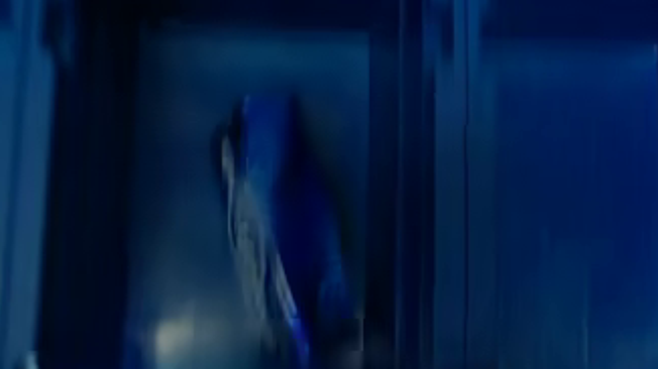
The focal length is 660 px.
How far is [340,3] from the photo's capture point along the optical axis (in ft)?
0.692

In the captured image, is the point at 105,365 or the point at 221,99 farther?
the point at 221,99

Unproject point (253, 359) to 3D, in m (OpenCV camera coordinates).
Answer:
(-0.025, 0.058, 0.213)

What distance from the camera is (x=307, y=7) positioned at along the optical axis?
0.702 feet

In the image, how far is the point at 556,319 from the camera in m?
0.228

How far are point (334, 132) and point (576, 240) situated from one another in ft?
0.299

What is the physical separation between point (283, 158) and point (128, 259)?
62 mm

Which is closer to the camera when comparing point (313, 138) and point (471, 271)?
point (471, 271)

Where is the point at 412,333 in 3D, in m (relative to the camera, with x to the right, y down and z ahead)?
(0.022, 0.040, 0.175)

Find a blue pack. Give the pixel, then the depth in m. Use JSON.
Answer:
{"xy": [287, 249], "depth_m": 0.193}

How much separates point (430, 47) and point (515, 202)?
0.291 ft

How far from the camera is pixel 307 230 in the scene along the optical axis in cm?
19.8

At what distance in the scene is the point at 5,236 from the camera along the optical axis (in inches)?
5.52

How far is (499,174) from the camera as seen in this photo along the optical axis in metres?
0.236

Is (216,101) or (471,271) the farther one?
(216,101)

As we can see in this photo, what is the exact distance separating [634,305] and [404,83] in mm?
116

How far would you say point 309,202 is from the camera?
0.199 m

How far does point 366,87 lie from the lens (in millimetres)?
234
